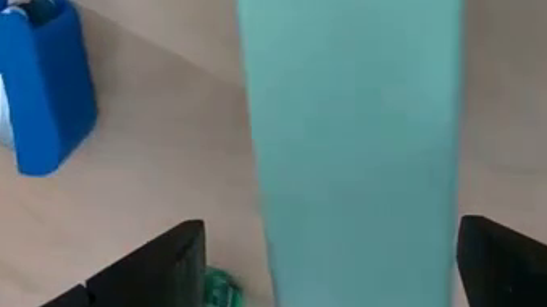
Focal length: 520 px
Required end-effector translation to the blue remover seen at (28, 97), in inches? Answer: left: 2.5, up: 1.1, forward: 0.3
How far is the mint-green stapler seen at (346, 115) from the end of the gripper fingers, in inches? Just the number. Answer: 2.0
